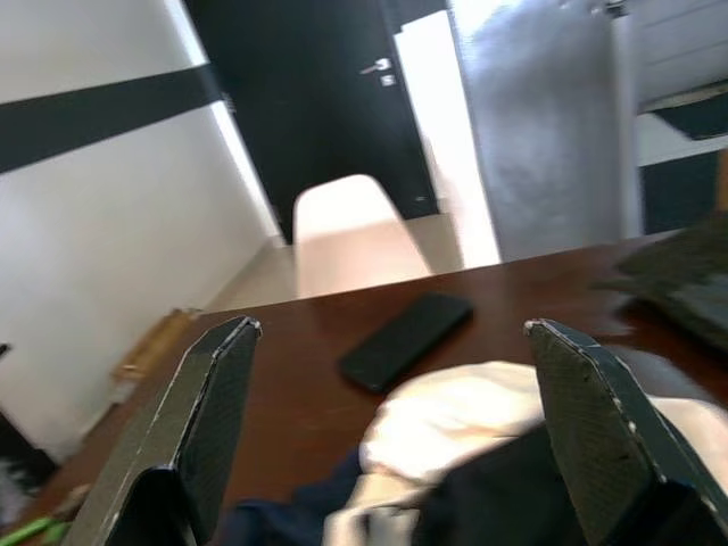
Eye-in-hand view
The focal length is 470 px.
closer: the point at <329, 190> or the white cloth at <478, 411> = the white cloth at <478, 411>
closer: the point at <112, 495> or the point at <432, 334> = the point at <112, 495>
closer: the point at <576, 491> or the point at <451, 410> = the point at <576, 491>
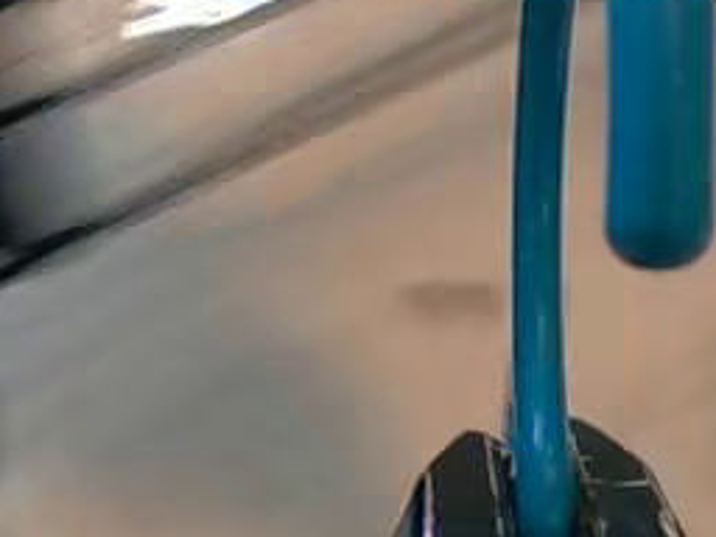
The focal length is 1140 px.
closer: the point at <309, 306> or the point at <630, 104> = the point at <630, 104>
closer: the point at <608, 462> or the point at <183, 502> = the point at <608, 462>
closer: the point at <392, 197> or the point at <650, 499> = the point at <650, 499>
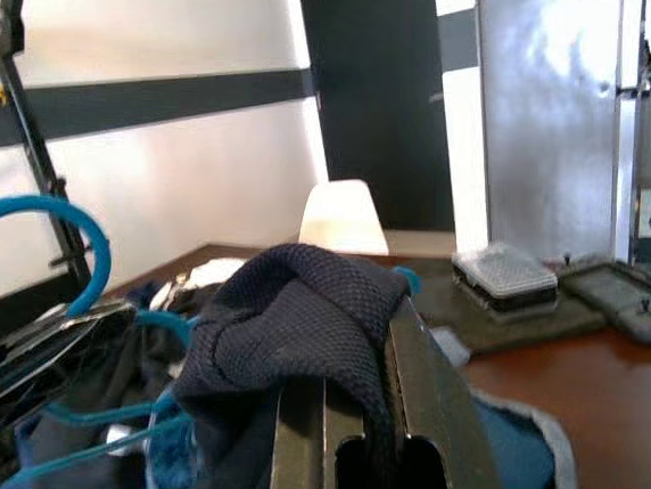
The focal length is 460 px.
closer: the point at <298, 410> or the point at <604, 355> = the point at <298, 410>
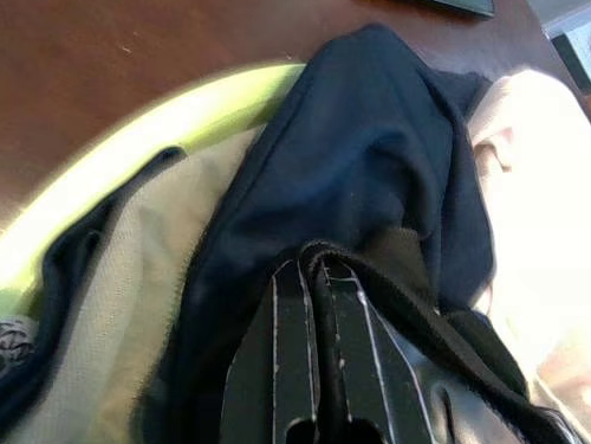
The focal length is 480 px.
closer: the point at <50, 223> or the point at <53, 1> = the point at <50, 223>
